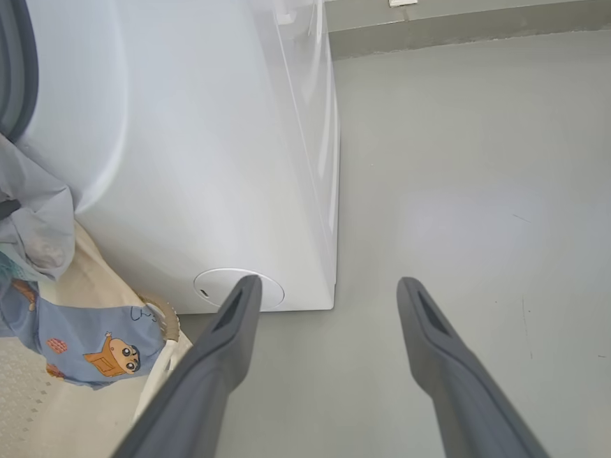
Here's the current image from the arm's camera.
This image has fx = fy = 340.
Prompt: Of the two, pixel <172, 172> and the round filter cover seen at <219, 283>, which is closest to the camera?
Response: Pixel <172, 172> is in front.

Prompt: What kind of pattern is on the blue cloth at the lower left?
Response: Cartoon animal print

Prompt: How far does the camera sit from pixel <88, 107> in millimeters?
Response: Roughly 244 millimetres from the viewpoint.

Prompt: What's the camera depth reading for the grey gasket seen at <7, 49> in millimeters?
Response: It's about 213 millimetres away.

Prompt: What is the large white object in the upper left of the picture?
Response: A washing machine

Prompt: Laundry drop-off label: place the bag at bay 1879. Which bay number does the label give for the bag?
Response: Bay 1879

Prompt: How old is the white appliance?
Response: Can't tell from the photo

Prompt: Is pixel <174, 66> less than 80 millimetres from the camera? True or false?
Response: False.

